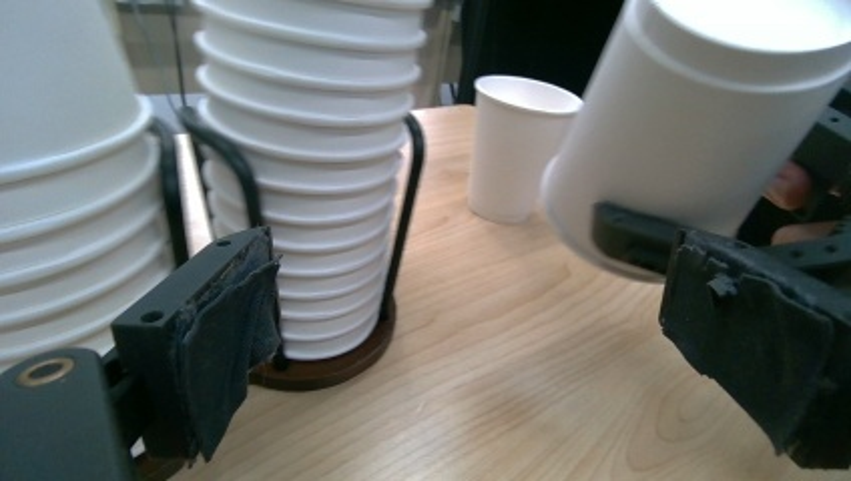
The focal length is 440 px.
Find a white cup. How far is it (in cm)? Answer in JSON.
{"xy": [526, 109], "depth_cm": 32.2}
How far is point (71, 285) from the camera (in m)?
0.126
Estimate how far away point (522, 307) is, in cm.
30.2
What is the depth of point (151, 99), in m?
1.406
